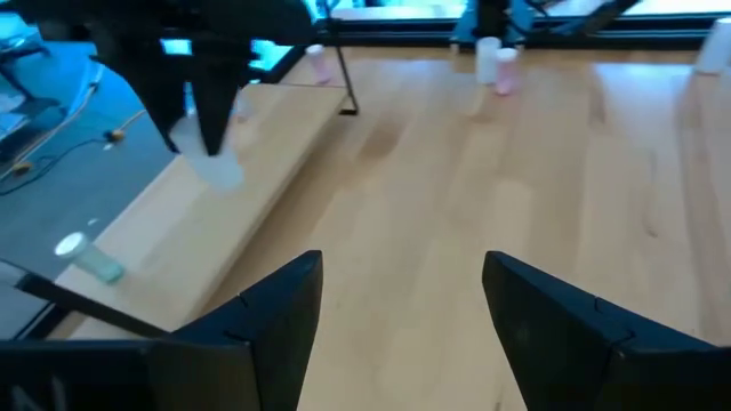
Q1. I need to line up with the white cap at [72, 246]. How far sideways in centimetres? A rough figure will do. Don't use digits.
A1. Thirty centimetres left

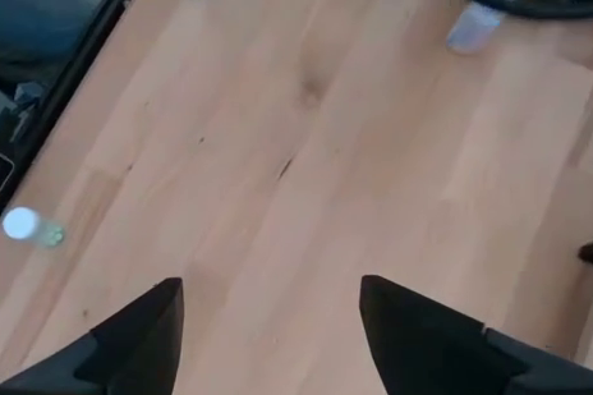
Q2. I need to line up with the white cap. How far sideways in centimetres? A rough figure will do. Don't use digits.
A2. Nineteen centimetres left

